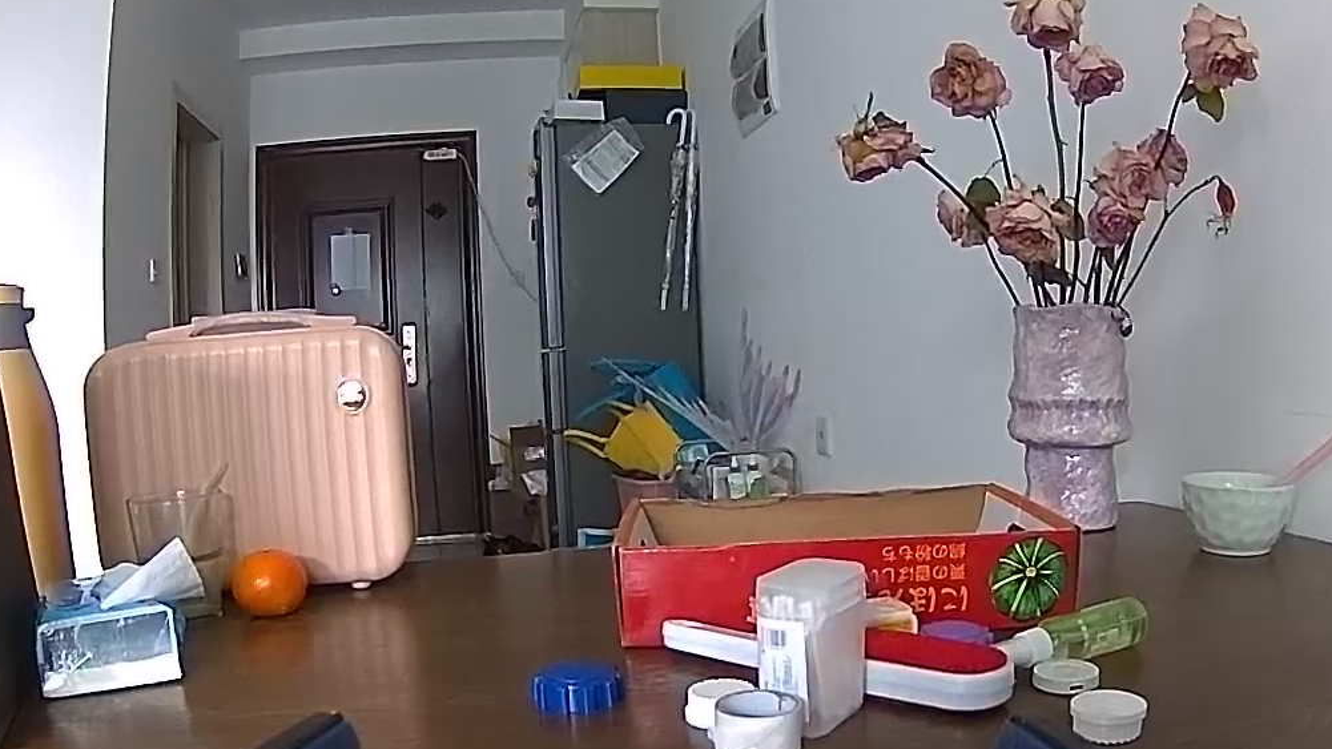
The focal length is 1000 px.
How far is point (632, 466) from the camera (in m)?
3.079
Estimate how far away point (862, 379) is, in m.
2.107
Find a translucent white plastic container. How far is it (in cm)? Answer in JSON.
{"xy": [808, 605], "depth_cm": 49.1}
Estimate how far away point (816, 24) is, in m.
2.164
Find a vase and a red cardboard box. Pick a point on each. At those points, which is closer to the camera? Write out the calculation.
Vase: at (1067, 353), depth ≈ 95.2 cm
Red cardboard box: at (978, 551), depth ≈ 65.3 cm
Comparison: 65.3 < 95.2
Answer: red cardboard box
